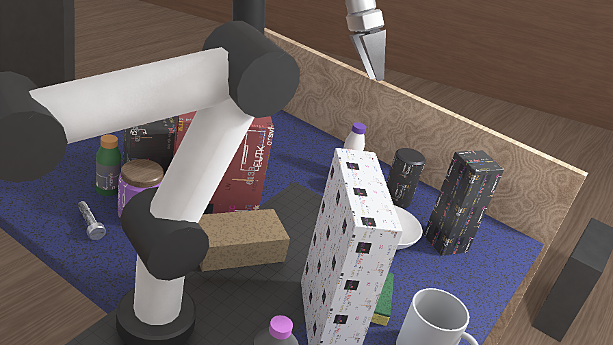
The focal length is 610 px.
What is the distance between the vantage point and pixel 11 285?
6.697 ft

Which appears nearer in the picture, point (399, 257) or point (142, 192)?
point (142, 192)

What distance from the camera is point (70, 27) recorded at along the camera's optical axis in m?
2.069

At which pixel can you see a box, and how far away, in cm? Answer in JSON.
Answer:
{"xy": [462, 201], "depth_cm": 114.9}

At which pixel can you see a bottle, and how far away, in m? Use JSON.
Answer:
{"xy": [108, 166], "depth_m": 1.135}

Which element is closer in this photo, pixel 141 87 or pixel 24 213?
pixel 141 87

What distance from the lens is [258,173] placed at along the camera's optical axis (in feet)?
3.734

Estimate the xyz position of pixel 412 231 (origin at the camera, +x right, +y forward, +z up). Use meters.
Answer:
(0.215, 1.235, -0.120)

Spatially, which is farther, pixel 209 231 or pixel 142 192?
pixel 209 231

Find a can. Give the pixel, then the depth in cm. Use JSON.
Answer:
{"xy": [404, 176], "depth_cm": 128.5}

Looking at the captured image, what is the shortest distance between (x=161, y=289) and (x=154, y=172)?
30.0cm

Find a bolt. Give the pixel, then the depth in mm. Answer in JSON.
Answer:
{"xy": [94, 226], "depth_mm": 1046}

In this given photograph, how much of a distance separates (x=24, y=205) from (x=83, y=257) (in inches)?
7.09

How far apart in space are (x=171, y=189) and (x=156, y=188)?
2.67 inches

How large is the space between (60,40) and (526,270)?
167.8cm

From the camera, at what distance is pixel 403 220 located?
126.0 centimetres

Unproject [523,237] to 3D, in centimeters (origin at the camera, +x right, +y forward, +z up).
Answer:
(47.7, 133.5, -14.4)

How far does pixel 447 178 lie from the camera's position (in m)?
1.186

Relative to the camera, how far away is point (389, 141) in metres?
1.480

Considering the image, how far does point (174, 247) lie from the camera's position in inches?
31.24

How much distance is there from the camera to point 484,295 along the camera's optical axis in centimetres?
114.5
